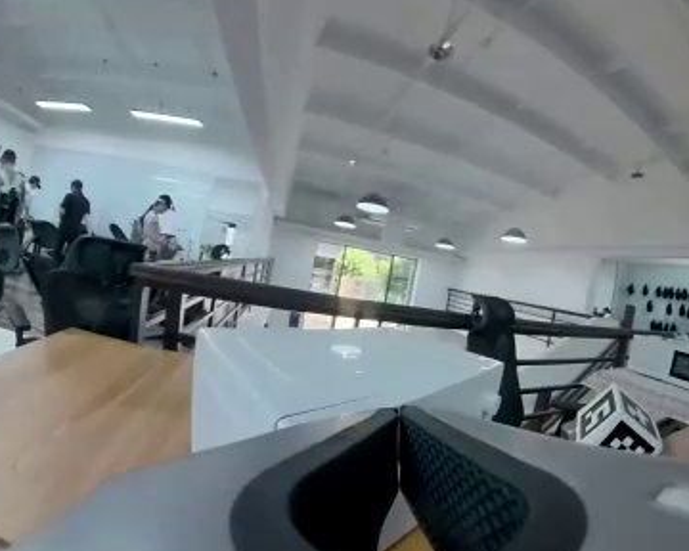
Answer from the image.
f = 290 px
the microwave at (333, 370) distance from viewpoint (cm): 37
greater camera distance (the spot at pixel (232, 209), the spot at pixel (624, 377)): spot at pixel (232, 209)
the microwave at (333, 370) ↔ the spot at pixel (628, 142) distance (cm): 531
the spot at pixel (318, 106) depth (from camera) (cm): 418
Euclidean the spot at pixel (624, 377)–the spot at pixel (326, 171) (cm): 590
